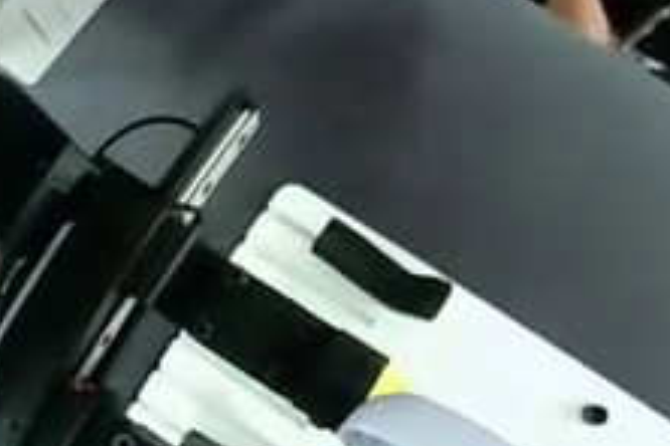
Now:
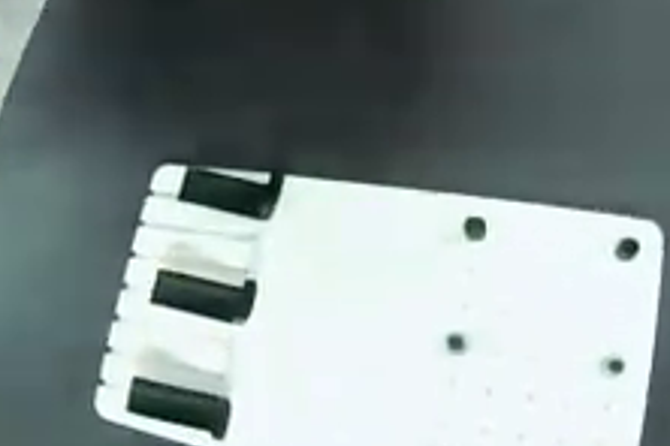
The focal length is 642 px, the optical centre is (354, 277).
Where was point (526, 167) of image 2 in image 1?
[657, 365]
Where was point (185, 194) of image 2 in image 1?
[323, 247]
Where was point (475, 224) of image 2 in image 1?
[597, 412]
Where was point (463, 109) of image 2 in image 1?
[625, 278]
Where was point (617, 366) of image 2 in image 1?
out of view
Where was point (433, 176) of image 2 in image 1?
[573, 336]
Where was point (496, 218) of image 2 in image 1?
[617, 413]
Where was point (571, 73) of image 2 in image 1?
out of view
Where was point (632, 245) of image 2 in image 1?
out of view
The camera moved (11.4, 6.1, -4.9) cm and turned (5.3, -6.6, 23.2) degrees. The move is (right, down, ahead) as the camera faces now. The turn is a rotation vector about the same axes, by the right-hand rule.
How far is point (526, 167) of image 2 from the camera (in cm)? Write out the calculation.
In image 1: (657, 365)
Lens distortion: too large to triangulate
Estimated depth ≈ 34.0 cm
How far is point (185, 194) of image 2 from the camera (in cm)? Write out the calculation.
In image 1: (323, 247)
Lens distortion: small
Without the rotation = (323, 247) rotated by (-5.3, 6.6, -23.2) degrees = (398, 305)
Disparity in x = 398 - 185 = 213 px
Pixels from centre = 398 - 354 = 44 px
Depth = (focal length × move right - pixels from centre × move ahead) / disparity = (642 × 11.4 - 44 × (-4.9)) / 213 = (7318.8 - (-215.6)) / 213 = 7534.4 / 213 = 35.4 cm
